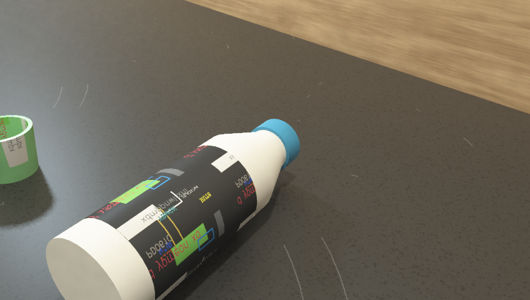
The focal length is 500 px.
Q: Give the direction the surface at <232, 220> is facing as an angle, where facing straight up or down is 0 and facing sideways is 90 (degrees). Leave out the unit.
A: 87
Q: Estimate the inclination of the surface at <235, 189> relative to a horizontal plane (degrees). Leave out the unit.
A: 57
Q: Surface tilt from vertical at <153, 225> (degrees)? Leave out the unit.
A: 55
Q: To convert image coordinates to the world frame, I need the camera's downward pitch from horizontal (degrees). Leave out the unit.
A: 30
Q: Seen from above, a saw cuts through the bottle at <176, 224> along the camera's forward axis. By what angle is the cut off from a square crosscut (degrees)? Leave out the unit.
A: 57
